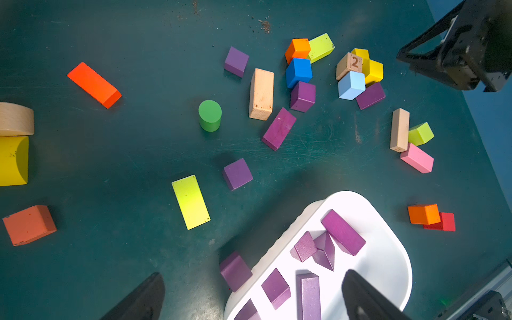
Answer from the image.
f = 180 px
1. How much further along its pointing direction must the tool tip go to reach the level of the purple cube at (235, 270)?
roughly 80 millimetres
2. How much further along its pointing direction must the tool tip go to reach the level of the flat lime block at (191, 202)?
roughly 123 millimetres
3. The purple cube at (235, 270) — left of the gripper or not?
yes
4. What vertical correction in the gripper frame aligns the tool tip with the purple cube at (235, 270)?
106 millimetres down
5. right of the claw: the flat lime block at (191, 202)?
no
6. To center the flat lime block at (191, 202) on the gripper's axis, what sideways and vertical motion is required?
77 millimetres left; 44 millimetres down
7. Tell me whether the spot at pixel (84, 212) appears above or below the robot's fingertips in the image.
above
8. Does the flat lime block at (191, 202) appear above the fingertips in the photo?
yes
